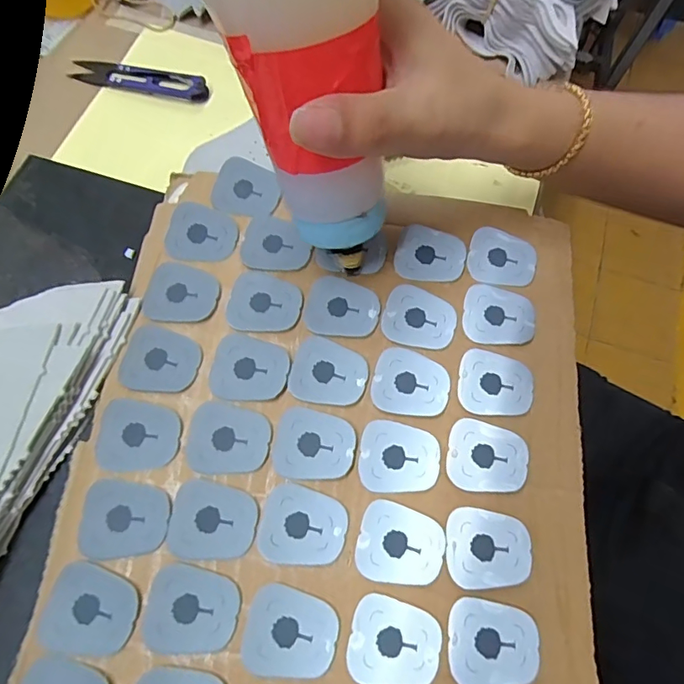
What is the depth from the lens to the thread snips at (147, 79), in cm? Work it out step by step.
Edges: (70, 74), (209, 94)
Actual size across the line of sight ≈ 10.3 cm
Apparent size = √((209 − 70)² + (94 − 74)²) = 140 px
Focal length ≈ 480 px
Distance from the camera = focal length × actual size ÷ apparent size = 480 × 10.3 ÷ 140 = 35.3 cm
